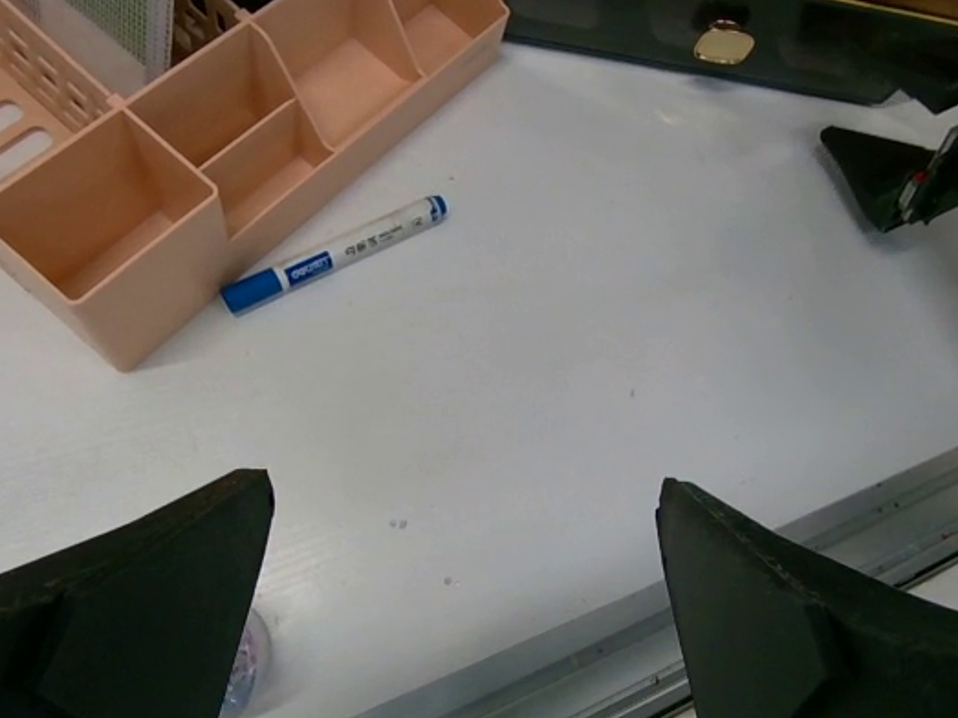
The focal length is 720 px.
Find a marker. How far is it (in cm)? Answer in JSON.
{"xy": [422, 215], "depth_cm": 43.3}
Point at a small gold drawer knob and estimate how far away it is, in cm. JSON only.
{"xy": [722, 44], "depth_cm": 48.9}
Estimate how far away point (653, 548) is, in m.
0.420
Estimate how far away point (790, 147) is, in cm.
53.4
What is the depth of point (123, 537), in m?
0.104
